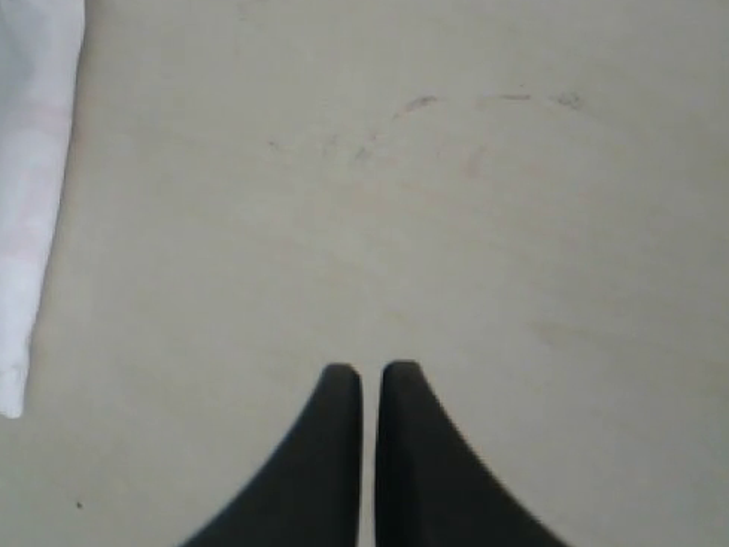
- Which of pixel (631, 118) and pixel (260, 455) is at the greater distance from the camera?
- pixel (260, 455)
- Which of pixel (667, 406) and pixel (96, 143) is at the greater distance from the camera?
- pixel (96, 143)
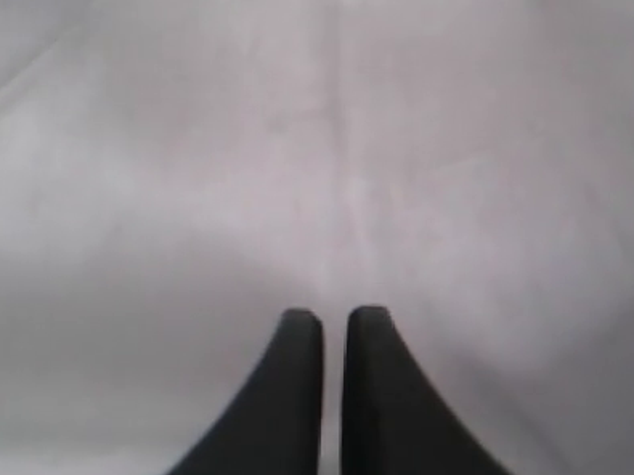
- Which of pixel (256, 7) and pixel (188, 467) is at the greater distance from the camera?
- pixel (256, 7)
